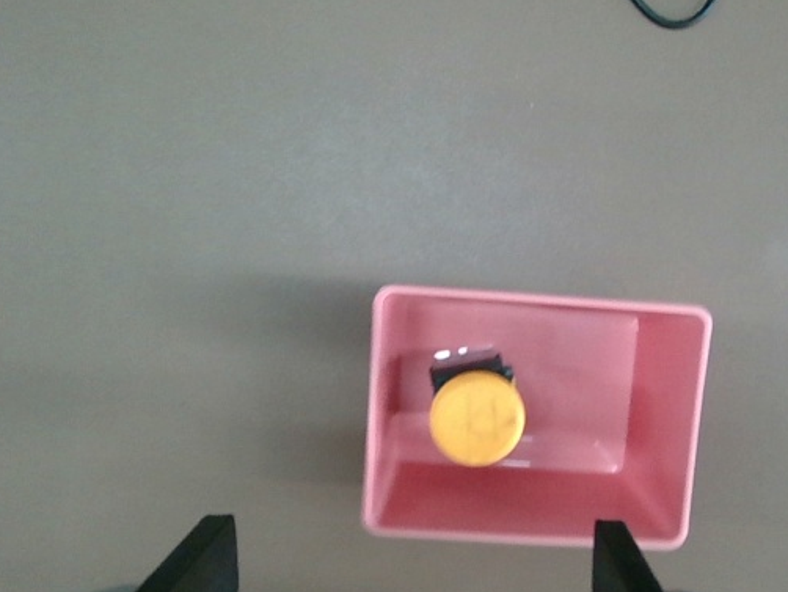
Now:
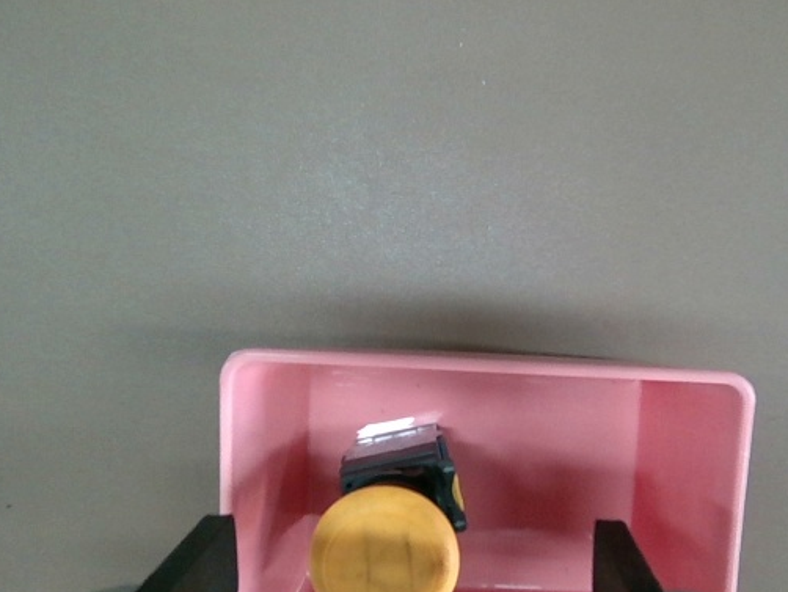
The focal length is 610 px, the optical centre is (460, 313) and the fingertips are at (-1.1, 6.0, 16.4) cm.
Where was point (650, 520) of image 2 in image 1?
[640, 419]
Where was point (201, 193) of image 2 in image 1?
[326, 180]
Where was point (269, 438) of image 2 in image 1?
[390, 349]
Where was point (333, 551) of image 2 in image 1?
[447, 411]
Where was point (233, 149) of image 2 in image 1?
[350, 148]
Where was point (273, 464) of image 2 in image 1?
[390, 367]
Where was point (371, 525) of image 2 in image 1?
[471, 394]
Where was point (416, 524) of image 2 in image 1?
[499, 394]
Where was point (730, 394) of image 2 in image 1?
[696, 322]
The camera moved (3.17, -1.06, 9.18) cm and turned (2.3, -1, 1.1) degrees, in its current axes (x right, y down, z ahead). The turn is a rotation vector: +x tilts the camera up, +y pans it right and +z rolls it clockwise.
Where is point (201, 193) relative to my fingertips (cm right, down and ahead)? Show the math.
Same point in image 1: (326, 180)
Lens distortion: small
With the camera's turn undone = (326, 180) rotated by (-2.3, 1, -1.1) degrees = (336, 208)
Disparity in x = 336 - 201 = 135 px
Pixels from centre = 336 - 460 = -124 px
Depth = (focal length * move right - pixels from centre * move ahead) / disparity = (610 * 3.17 - (-124) * 9.18) / 135 = (1933.7 - (-1138.32)) / 135 = 3072.02 / 135 = 22.8 cm
Right of the camera = (x - centre x) * depth / focal length = (201 - 460) * 22.8 / 610 = -9.7 cm
Down from the camera = (y - centre y) * depth / focal length = (193 - 313) * 22.8 / 610 = -4.5 cm
From the fingertips = (right, down, depth) - fingertips = (-9.7, -4.5, 22.8) - (-1.1, 6.0, 16.4) = (-8.6, -10.5, 6.4) cm
Would the fingertips close on that exact spot? no
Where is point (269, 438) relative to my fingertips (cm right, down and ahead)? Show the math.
Same point in image 1: (390, 349)
Lens distortion: small
With the camera's turn undone = (390, 349) rotated by (-2.3, 1, -1.1) degrees = (401, 375)
Disparity in x = 401 - 269 = 132 px
Pixels from centre = 401 - 460 = -59 px
Depth = (focal length * move right - pixels from centre * move ahead) / disparity = (610 * 3.17 - (-59) * 9.18) / 132 = (1933.7 - (-541.62)) / 132 = 2475.32 / 132 = 18.8 cm
Right of the camera = (x - centre x) * depth / focal length = (269 - 460) * 18.8 / 610 = -5.9 cm
Down from the camera = (y - centre y) * depth / focal length = (438 - 313) * 18.8 / 610 = 3.9 cm
From the fingertips = (right, down, depth) - fingertips = (-5.9, 3.9, 18.8) - (-1.1, 6.0, 16.4) = (-4.8, -2.1, 2.4) cm
Would the fingertips close on that exact spot? no
